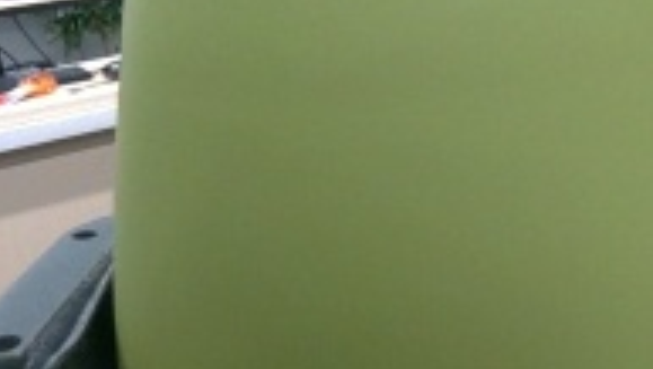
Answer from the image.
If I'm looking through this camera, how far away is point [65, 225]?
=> 55.1in
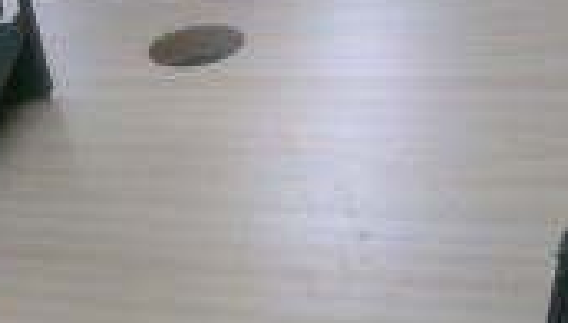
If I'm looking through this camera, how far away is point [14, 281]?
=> 8.9in
